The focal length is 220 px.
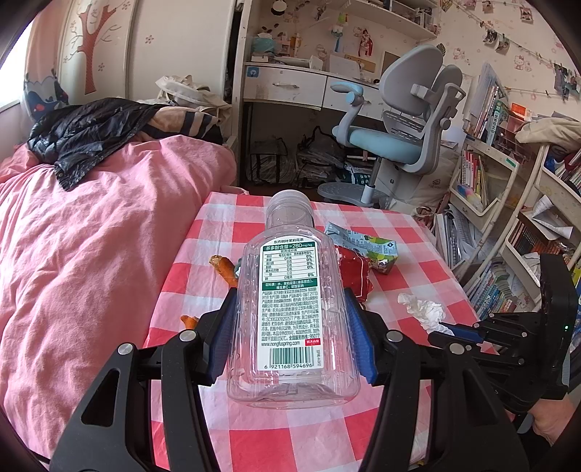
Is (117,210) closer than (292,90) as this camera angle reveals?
Yes

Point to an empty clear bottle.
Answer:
(291, 309)

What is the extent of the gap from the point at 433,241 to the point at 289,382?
0.592 meters

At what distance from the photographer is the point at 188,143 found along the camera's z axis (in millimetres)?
539

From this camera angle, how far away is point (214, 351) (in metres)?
0.073

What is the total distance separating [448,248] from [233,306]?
1090 mm

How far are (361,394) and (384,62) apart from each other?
1.968 m

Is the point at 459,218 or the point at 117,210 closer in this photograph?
the point at 117,210

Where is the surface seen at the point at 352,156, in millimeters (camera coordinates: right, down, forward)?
(478, -601, 1573)

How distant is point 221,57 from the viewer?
790mm

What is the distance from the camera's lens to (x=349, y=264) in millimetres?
295

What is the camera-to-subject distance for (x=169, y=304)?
24.4cm

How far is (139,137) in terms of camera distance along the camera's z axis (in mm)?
496

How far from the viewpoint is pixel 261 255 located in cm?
12.0

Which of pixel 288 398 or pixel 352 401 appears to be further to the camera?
pixel 352 401

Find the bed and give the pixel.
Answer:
(73, 254)

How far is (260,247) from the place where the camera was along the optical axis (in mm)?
124

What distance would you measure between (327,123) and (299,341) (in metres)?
1.745

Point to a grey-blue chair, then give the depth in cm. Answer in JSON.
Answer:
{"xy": [396, 120], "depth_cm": 68.0}

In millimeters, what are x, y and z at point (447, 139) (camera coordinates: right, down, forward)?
(946, -578, 1001)

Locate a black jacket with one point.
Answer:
(91, 134)
